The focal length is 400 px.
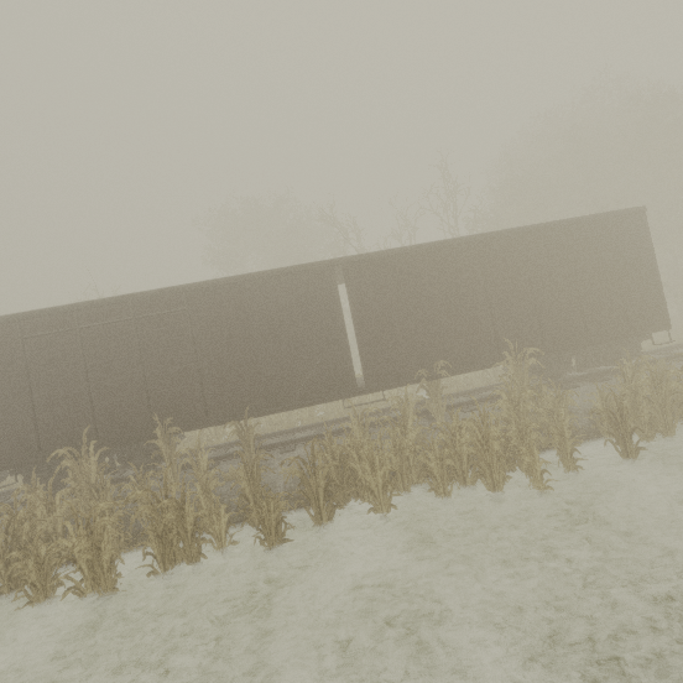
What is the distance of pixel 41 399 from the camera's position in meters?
9.51

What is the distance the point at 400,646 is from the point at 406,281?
796 cm

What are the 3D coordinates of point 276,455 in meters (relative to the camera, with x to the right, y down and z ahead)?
(-1.71, 2.97, 10.40)

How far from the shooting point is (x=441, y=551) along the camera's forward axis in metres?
6.63

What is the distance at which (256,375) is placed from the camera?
10.2 metres

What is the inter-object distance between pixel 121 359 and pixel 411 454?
7.36 meters

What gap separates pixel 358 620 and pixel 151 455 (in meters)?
6.35

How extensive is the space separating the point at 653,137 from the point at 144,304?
2878 centimetres

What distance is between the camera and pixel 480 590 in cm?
554

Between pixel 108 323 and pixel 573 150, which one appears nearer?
pixel 108 323

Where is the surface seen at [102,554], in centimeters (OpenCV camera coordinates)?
(-400, 355, 662)

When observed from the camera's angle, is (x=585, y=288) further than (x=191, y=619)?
Yes

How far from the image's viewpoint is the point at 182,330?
998 cm

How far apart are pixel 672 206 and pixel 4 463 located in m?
32.3

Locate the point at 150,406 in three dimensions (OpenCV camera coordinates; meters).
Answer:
(-4.78, 1.61, 9.81)

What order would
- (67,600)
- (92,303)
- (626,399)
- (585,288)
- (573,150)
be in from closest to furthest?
(67,600)
(626,399)
(92,303)
(585,288)
(573,150)

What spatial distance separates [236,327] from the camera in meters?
10.2

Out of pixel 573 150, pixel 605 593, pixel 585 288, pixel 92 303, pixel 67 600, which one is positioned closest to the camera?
pixel 605 593

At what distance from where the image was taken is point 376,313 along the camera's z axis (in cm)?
1060

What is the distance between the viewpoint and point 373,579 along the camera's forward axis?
625 cm

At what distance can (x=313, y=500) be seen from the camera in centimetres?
766

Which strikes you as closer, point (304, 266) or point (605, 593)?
point (605, 593)

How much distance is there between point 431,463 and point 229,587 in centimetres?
422
